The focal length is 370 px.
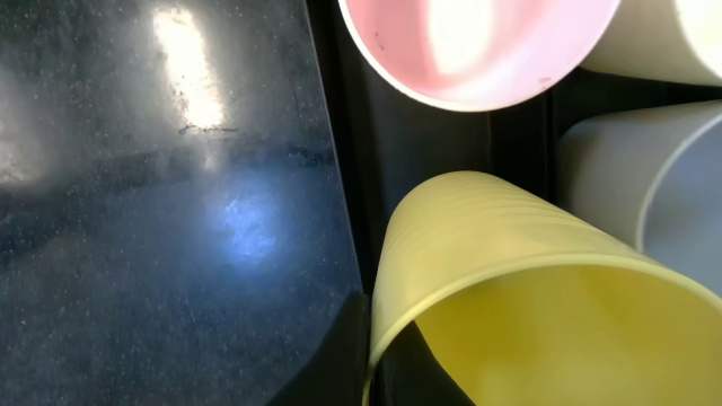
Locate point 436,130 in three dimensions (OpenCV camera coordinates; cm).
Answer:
(4.2, -3.7, 18.5)

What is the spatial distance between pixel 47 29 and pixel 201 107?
77 mm

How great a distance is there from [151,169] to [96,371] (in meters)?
0.132

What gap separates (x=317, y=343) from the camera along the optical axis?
0.248 feet

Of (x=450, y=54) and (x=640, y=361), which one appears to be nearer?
(x=640, y=361)

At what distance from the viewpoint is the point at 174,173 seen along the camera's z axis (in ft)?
0.621

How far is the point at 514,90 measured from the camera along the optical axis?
10.4 cm

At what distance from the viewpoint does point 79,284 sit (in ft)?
0.667

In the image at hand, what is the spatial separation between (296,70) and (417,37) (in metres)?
0.060

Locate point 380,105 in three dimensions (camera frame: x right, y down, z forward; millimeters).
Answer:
(14, -49, 182)

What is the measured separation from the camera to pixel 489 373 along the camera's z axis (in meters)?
0.109

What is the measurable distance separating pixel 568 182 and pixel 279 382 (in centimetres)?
15.2

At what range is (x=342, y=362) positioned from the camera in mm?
69

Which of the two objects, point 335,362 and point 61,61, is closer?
point 335,362

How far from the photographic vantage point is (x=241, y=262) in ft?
0.663

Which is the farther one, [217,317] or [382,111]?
[217,317]

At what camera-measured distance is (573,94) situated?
0.170m

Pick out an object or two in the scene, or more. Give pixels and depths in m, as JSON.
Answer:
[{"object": "pink cup", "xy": [474, 45], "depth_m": 0.173}]
